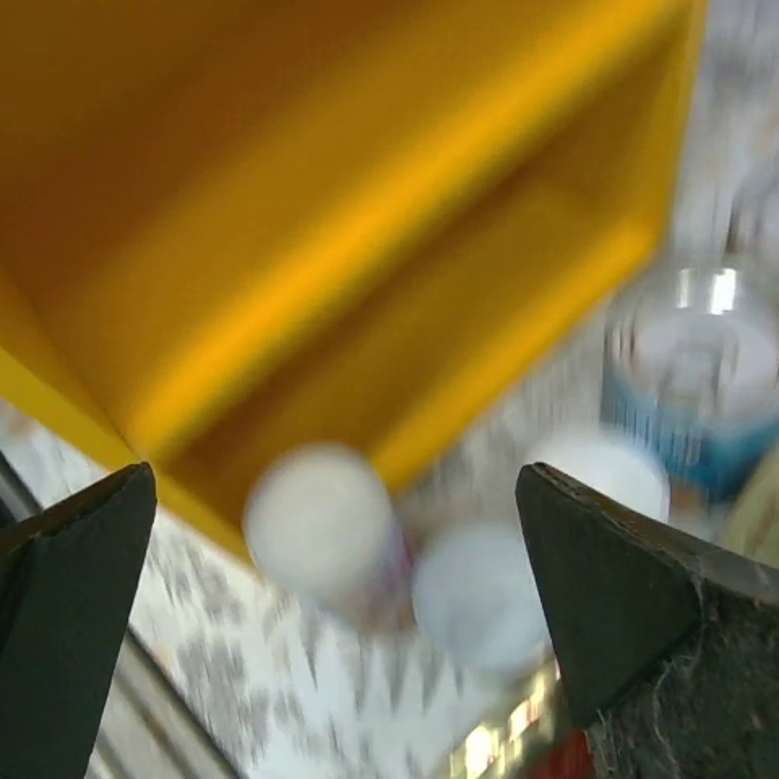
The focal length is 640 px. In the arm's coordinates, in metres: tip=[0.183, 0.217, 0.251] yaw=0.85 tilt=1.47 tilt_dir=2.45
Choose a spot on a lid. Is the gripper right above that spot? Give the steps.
Lid: pixel (476, 601)
Spot straight below the gripper: (457, 641)
Gap right in the image ~ 0.011 m
Gap up in the image ~ 0.016 m
Image right, in the arm's axes = (cos(yaw), sin(yaw)) = (cos(0.85), sin(0.85)) = (0.660, 0.751)
Image up, in the arm's axes = (-sin(yaw), cos(yaw)) = (-0.751, 0.660)
Move = gap right * image right + gap up * image up = 0.011 * (0.660, 0.751) + 0.016 * (-0.751, 0.660) = (-0.005, 0.019) m
New position = tip + move = (0.183, 0.217) + (-0.005, 0.019) = (0.178, 0.236) m
Distance to move = sqrt((-0.005)**2 + 0.019**2) = 0.01965 m
Lined up (within 0.02 m)? 0.01965 < 0.02, so yes
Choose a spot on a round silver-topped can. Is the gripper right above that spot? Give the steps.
Round silver-topped can: pixel (711, 357)
Spot straight below the gripper: (457, 641)
Gap right in the image ~ 0.129 m
Gap up in the image ~ 0.100 m
Image right, in the arm's axes = (cos(yaw), sin(yaw)) = (cos(0.85), sin(0.85)) = (0.660, 0.751)
Image up, in the arm's axes = (-sin(yaw), cos(yaw)) = (-0.751, 0.660)
Move = gap right * image right + gap up * image up = 0.129 * (0.660, 0.751) + 0.100 * (-0.751, 0.660) = (0.010, 0.163) m
New position = tip + move = (0.183, 0.217) + (0.010, 0.163) = (0.193, 0.380) m
Distance to move = sqrt(0.010**2 + 0.163**2) = 0.163 m
Lined up (within 0.02 m)? 0.163 >= 0.02, so no
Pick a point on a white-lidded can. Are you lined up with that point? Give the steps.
White-lidded can: pixel (322, 526)
Spot straight below the gripper: (457, 641)
Gap right in the image ~ -0.044 m
Gap up in the image ~ 0.038 m
Image right, in the arm's axes = (cos(yaw), sin(yaw)) = (cos(0.85), sin(0.85)) = (0.660, 0.751)
Image up, in the arm's axes = (-sin(yaw), cos(yaw)) = (-0.751, 0.660)
Move = gap right * image right + gap up * image up = -0.044 * (0.660, 0.751) + 0.038 * (-0.751, 0.660) = (-0.058, -0.008) m
New position = tip + move = (0.183, 0.217) + (-0.058, -0.008) = (0.125, 0.209) m
Distance to move = sqrt((-0.058)**2 + (-0.008)**2) = 0.059 m
Lined up (within 0.02 m)? 0.059 >= 0.02, so no
